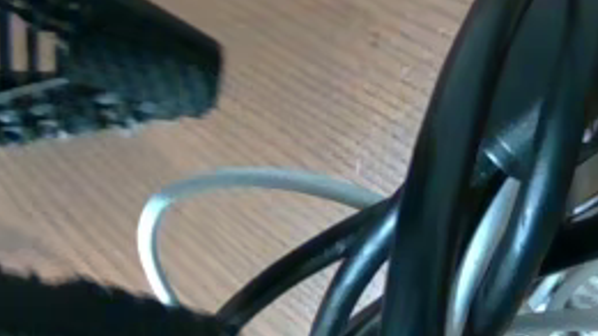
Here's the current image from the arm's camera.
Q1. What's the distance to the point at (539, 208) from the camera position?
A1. About 8.0 centimeters.

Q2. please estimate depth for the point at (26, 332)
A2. 7.7 centimeters.

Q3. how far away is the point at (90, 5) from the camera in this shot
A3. About 12.8 centimeters from the camera.

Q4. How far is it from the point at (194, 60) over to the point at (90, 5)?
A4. I get 1.9 centimeters.

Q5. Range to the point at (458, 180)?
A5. 7.9 centimeters or so.

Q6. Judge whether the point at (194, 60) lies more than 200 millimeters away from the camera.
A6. No.

